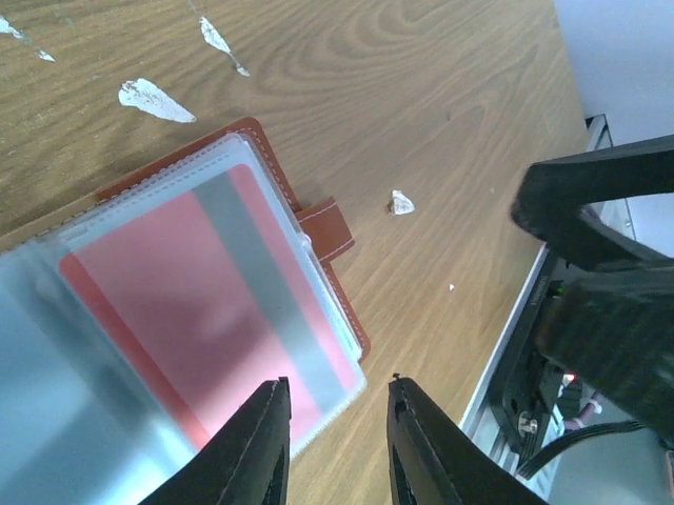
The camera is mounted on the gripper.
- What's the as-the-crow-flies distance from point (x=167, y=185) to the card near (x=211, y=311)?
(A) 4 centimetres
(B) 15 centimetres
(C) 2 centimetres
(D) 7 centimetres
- A
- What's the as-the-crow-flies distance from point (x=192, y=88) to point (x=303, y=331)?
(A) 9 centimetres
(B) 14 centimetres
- A
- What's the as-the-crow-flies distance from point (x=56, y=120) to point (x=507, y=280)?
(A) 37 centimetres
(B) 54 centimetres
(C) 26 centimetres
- C
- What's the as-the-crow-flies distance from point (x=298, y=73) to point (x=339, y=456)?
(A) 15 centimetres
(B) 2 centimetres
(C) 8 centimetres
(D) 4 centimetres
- A
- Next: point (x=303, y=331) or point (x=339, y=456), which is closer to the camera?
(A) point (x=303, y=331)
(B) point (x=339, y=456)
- A
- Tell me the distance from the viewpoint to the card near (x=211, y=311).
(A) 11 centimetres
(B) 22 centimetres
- A
